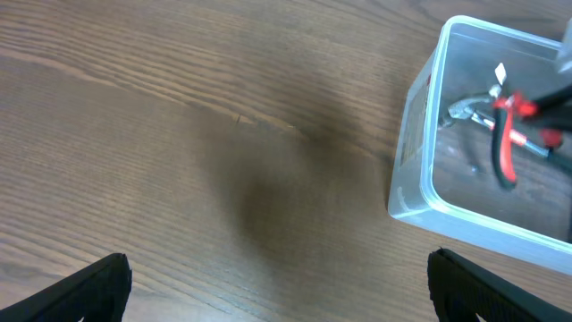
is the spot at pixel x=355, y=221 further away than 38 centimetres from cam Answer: No
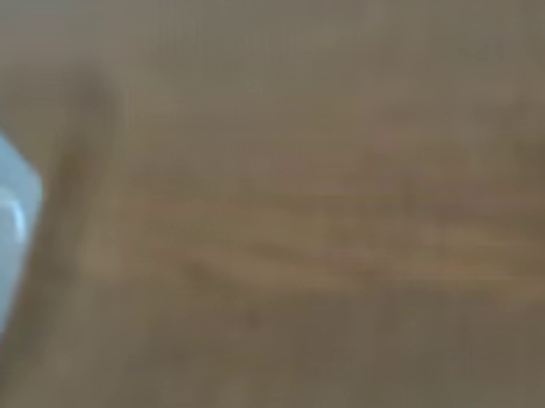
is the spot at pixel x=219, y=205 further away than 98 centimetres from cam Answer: No
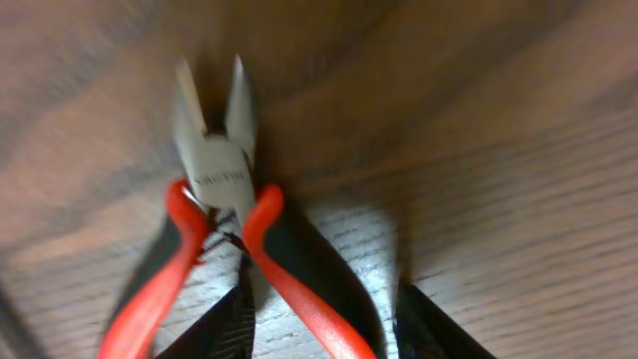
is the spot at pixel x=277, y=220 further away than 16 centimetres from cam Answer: No
